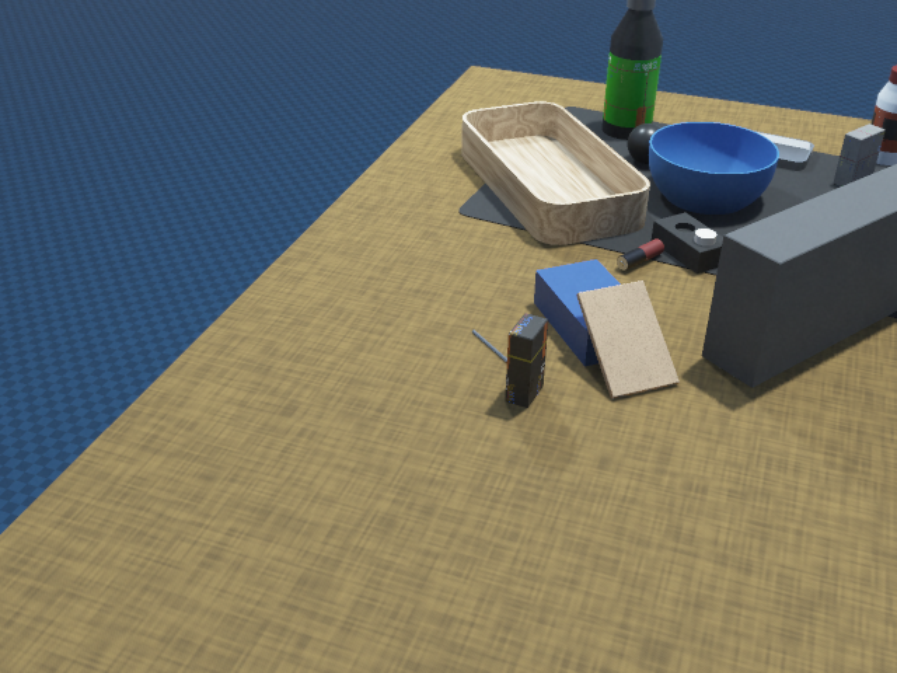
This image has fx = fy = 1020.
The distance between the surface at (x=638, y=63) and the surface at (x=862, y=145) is 24.8 centimeters.
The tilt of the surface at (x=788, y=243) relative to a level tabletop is 0 degrees.
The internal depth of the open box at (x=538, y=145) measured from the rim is 3.9 centimeters.
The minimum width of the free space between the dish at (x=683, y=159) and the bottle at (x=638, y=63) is 8.5 centimeters.
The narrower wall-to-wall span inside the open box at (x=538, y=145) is 11.0 centimeters.
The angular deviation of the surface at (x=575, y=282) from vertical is 90 degrees.
